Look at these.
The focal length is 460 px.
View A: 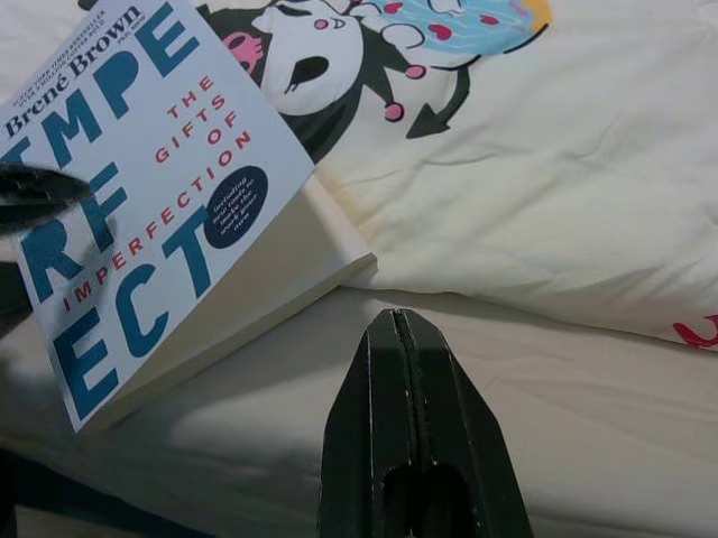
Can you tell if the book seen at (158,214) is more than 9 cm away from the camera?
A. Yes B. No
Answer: A
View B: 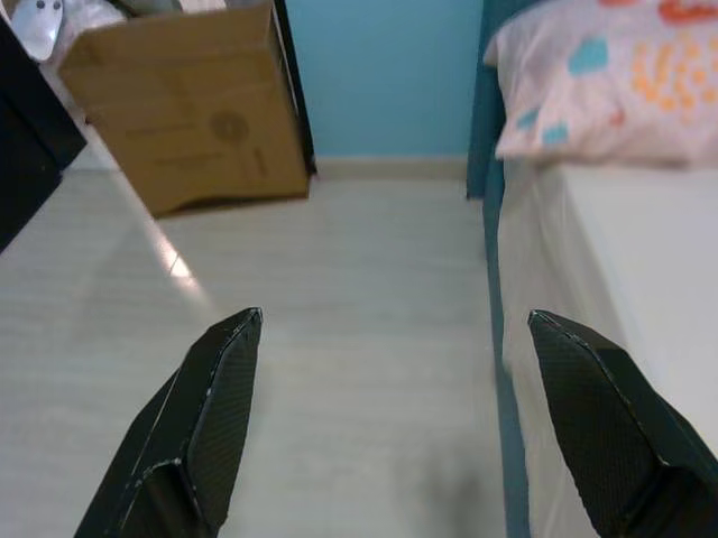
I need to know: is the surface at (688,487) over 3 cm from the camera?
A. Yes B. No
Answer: A
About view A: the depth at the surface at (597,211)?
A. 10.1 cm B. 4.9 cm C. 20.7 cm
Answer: C
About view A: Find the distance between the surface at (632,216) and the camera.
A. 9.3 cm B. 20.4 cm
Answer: B
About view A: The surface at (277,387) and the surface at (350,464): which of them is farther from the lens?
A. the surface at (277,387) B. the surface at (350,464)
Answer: A
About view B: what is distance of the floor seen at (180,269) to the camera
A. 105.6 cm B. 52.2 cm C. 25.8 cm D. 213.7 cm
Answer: A
